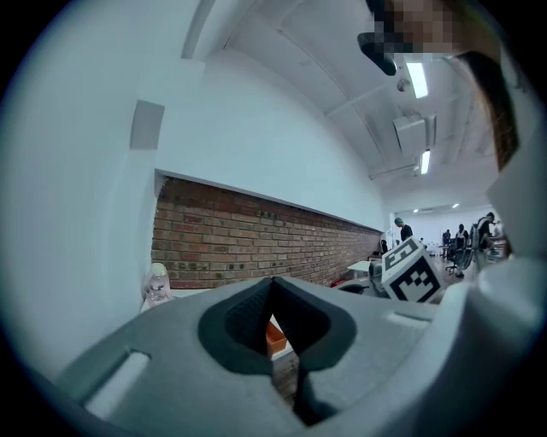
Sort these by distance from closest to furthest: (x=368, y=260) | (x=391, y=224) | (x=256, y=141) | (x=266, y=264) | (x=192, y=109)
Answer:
(x=192, y=109) → (x=256, y=141) → (x=266, y=264) → (x=368, y=260) → (x=391, y=224)

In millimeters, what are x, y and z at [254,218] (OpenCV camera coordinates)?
(-143, 8, 990)

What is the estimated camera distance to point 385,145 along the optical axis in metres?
2.34

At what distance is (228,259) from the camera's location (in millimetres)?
845

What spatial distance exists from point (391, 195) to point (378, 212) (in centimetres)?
169.1

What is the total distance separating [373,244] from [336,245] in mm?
2539

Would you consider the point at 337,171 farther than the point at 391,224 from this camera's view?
No

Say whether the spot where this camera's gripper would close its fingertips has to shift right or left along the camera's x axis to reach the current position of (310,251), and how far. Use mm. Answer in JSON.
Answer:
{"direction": "right", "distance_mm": 409}

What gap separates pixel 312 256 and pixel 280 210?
0.66 m

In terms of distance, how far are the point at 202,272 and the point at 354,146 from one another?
3497mm

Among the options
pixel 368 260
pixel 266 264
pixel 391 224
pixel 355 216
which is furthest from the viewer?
pixel 391 224

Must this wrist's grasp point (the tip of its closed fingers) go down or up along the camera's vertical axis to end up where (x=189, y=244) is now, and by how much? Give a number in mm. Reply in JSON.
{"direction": "down", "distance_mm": 116}

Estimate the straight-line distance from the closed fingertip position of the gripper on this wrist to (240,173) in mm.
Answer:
785

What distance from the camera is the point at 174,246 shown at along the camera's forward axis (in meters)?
0.65

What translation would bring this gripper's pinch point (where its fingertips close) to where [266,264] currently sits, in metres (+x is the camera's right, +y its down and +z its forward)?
(-0.061, 0.333, 0.905)

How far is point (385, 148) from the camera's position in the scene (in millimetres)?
2445

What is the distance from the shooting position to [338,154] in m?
1.78

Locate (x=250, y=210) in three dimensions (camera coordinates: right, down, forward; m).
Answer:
(-0.167, -0.051, 0.976)

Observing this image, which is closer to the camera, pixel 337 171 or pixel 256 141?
pixel 256 141

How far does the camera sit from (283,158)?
1.03 m

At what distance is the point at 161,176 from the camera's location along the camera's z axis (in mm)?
592

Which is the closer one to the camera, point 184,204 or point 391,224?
point 184,204

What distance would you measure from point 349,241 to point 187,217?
2.32m

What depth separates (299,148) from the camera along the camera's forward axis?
1.18m

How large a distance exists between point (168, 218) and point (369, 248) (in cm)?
393.2

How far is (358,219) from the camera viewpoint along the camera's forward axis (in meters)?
2.03

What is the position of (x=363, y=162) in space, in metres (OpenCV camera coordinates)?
(2.381, -1.432, 2.821)
